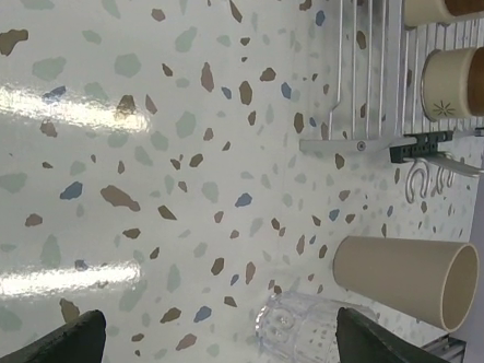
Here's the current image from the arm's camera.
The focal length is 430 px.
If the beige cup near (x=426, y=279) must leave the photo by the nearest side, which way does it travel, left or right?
right
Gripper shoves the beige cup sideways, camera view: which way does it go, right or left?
right
